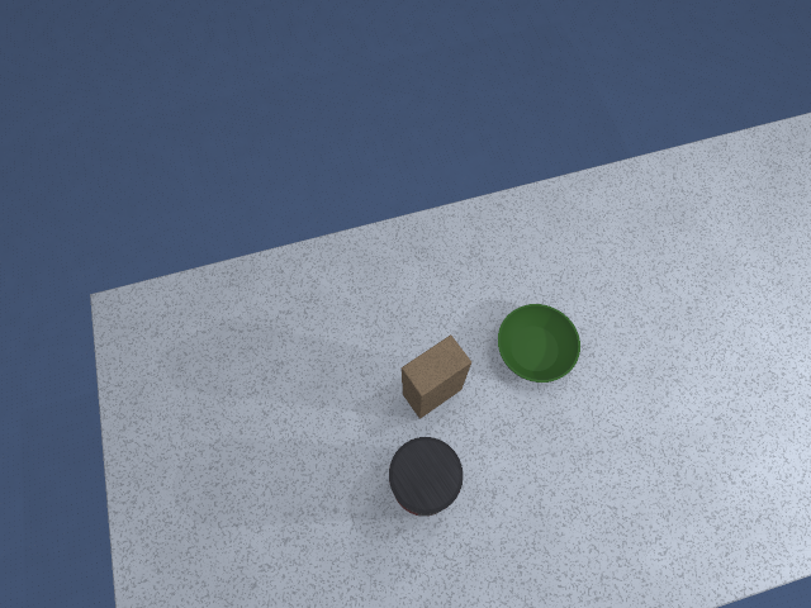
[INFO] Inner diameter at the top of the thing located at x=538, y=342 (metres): 0.095 m
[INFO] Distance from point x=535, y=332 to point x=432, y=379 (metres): 0.205 m
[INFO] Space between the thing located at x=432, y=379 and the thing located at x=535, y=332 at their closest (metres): 0.057 m
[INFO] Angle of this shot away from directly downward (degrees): 22°
